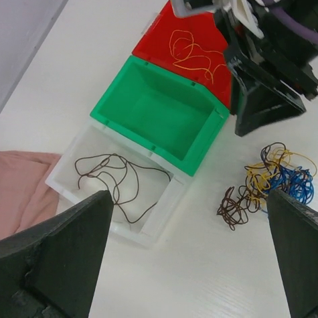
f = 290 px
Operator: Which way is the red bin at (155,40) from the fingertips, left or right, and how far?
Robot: 2.3 inches to the left.
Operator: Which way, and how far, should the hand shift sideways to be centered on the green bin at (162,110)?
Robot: 2.0 inches to the left.
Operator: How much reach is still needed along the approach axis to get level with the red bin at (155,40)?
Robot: 15.2 inches.
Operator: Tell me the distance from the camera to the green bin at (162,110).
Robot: 20.2 inches.
